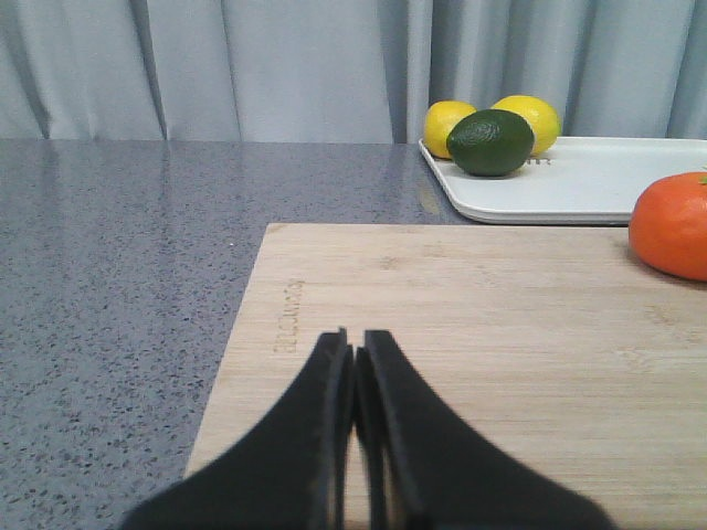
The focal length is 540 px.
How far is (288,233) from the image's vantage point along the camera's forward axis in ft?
1.19

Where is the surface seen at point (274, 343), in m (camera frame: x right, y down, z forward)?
(-0.036, 0.047, 0.246)

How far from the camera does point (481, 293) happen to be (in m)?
0.29

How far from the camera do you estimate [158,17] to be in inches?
23.36

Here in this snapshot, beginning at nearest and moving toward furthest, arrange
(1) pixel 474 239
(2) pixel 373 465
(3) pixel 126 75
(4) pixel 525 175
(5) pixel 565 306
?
(2) pixel 373 465 → (5) pixel 565 306 → (1) pixel 474 239 → (4) pixel 525 175 → (3) pixel 126 75

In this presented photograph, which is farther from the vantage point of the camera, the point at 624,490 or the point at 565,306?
the point at 565,306

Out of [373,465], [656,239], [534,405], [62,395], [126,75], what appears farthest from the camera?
[126,75]

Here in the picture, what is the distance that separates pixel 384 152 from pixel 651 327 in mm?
410

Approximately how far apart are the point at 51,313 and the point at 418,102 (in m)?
0.49

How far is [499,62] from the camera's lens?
701 mm

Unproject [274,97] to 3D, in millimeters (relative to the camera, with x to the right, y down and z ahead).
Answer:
(-96, -172, 652)

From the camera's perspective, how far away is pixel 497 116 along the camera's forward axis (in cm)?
51.8

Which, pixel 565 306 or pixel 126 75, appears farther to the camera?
pixel 126 75

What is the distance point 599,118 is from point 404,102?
0.857 ft

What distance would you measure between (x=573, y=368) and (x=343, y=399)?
0.557 ft

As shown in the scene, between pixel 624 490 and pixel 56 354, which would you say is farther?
pixel 56 354

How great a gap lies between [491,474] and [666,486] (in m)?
0.15

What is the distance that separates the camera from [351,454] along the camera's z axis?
16.0 centimetres

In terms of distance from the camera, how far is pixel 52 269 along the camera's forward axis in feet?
1.13

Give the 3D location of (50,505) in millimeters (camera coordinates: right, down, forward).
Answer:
(-102, 89, 182)

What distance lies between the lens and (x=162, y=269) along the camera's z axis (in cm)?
34.6

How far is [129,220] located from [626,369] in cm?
35.5

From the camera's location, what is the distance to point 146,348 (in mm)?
267
